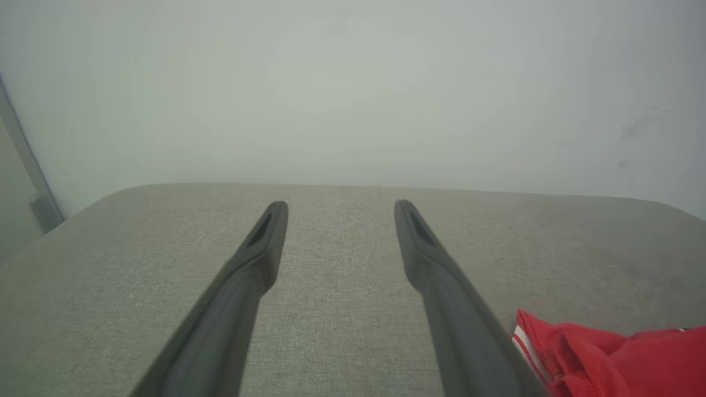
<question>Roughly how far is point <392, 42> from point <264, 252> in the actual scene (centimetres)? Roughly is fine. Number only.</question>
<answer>55</answer>
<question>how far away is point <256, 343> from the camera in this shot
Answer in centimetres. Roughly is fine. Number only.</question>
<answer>21</answer>
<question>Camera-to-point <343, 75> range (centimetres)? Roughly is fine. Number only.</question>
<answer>55</answer>
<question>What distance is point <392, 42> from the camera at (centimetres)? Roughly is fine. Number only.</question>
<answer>52</answer>
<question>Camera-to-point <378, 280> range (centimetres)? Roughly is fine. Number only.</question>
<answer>27</answer>
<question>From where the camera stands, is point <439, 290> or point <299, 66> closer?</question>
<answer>point <439, 290></answer>
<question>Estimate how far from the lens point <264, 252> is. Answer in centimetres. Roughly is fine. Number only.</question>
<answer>8</answer>
